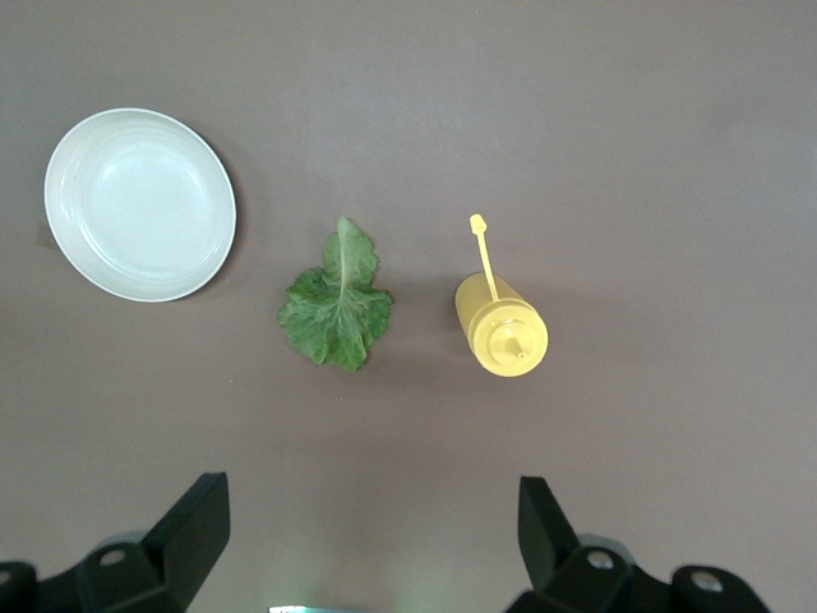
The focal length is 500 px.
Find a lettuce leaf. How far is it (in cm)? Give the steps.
Pixel: (335, 300)
Opposite edges: (303, 356), (377, 256)
Size in the image = sqrt((377 - 303)^2 + (356 - 256)^2) = 124 px
Actual size ≈ 14.4 cm
Depth = focal length * actual size / size in the image = 500 * 14.4 / 124 = 58.1 cm
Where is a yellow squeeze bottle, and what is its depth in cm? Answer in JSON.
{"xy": [501, 332], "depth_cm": 39.5}
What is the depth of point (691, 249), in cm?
54.9
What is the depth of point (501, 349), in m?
0.395
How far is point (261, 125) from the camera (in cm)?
51.7
